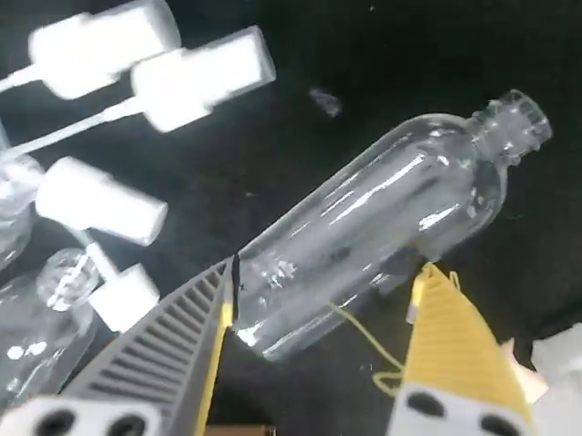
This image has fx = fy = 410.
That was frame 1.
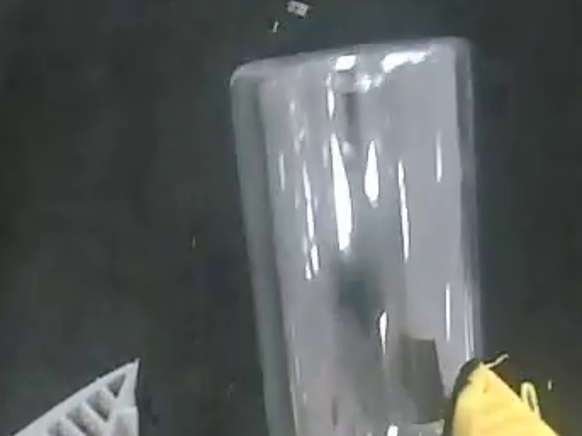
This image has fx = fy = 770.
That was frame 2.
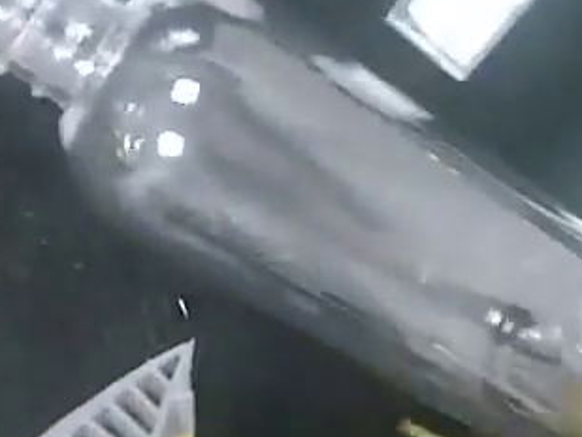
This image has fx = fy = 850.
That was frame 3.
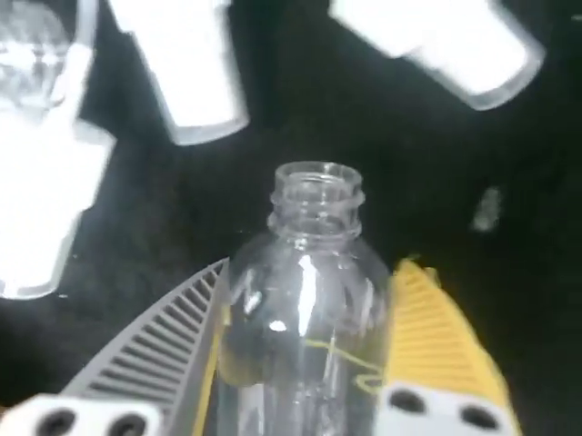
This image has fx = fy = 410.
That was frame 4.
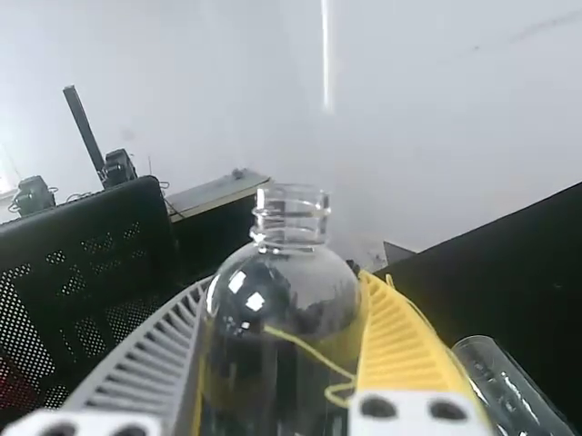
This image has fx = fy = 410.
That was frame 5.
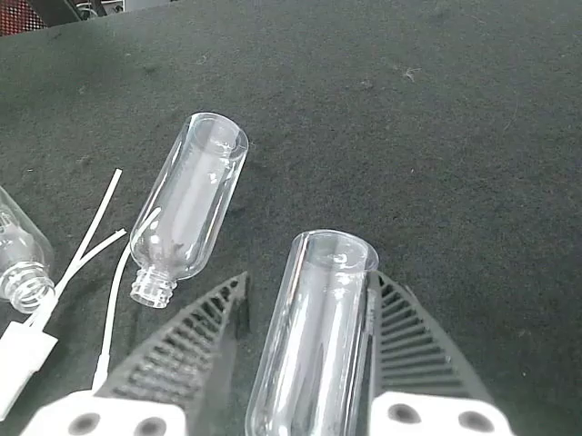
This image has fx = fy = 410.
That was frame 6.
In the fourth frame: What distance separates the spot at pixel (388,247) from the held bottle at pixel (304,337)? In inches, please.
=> 1.6 in
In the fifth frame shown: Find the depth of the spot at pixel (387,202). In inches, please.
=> 46.8 in
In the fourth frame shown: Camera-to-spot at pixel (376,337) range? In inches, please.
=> 3.9 in
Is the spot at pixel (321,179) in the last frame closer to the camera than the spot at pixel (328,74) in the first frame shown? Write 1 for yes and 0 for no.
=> 0
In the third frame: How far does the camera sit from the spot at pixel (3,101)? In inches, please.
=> 6.1 in
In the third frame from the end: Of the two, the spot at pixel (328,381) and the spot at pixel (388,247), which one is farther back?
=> the spot at pixel (388,247)
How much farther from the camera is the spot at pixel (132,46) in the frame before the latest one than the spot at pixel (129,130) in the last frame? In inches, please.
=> 42.0 in
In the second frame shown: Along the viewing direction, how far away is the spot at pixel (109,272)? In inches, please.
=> 6.2 in
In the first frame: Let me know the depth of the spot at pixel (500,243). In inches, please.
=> 6.3 in
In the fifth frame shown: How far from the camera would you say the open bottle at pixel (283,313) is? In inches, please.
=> 3.8 in
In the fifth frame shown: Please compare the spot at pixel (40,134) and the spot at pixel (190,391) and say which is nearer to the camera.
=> the spot at pixel (190,391)
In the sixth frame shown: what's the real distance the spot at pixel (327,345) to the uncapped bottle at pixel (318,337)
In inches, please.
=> 0.2 in
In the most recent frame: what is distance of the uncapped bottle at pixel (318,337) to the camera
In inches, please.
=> 6.3 in
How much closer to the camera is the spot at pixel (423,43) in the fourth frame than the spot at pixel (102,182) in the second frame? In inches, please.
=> 2.4 in
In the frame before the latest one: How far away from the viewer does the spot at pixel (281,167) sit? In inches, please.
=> 61.0 in
